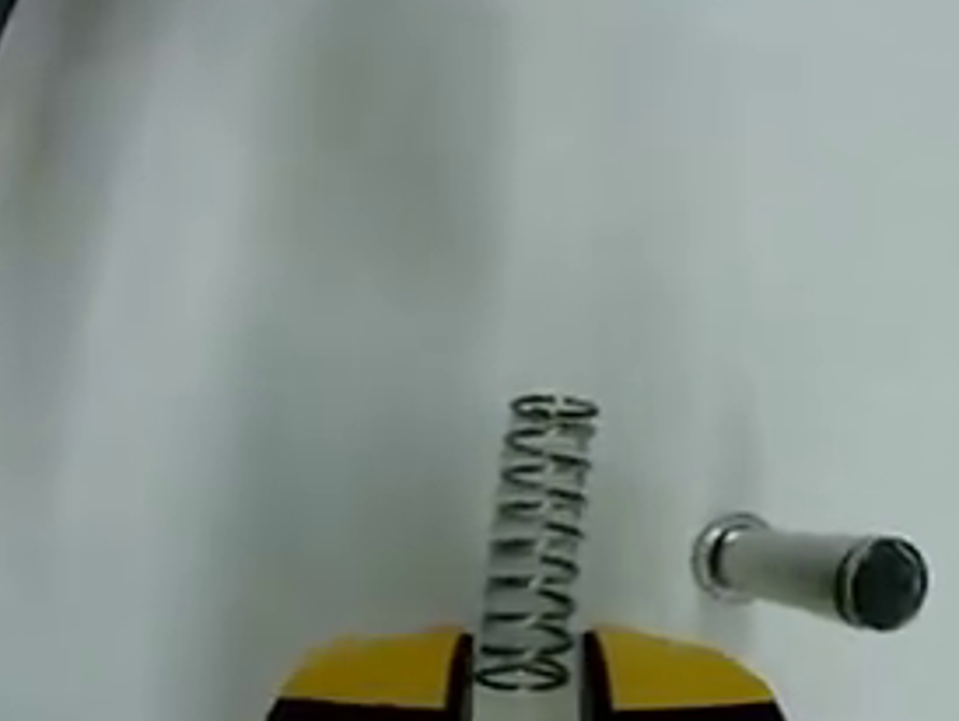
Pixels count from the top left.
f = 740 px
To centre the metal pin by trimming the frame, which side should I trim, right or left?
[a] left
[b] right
[a] left
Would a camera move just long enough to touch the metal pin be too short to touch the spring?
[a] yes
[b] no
[a] yes
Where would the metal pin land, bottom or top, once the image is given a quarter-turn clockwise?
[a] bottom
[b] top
[a] bottom
